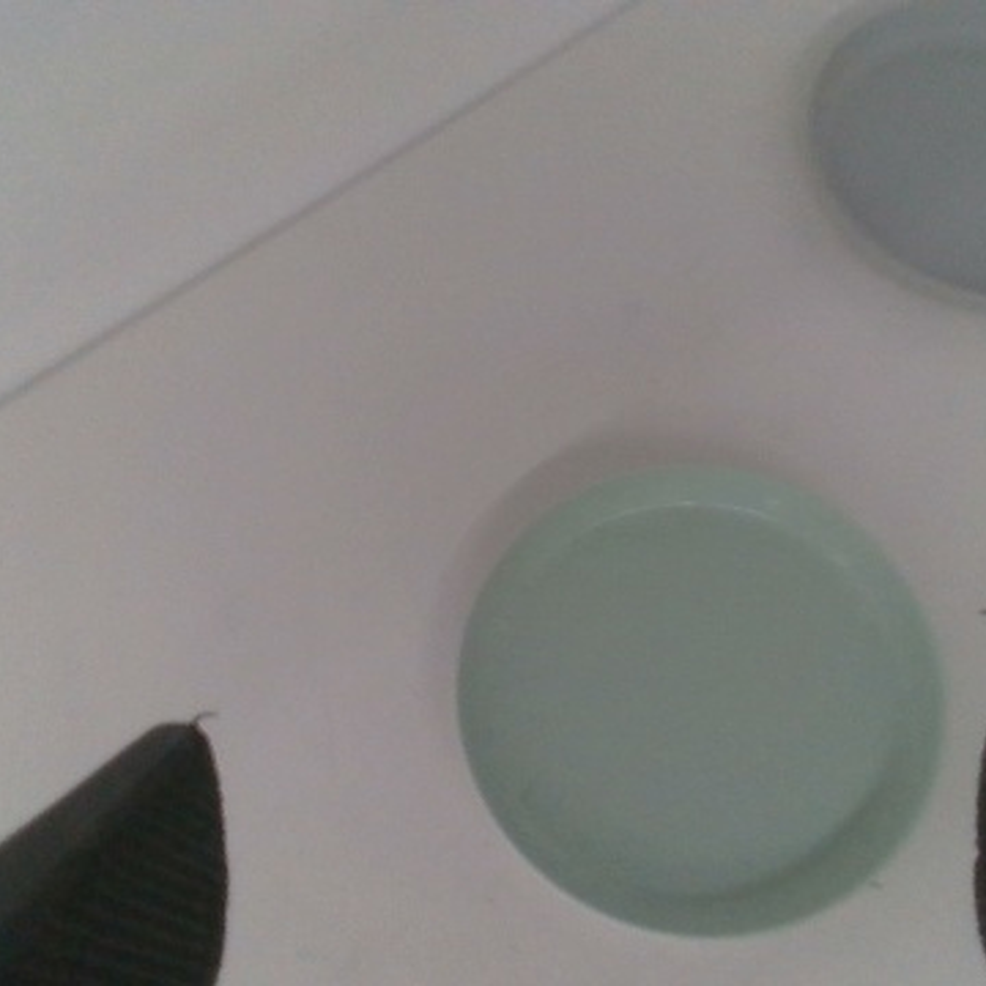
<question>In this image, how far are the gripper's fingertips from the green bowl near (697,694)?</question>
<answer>Approx. 37.3 centimetres.</answer>
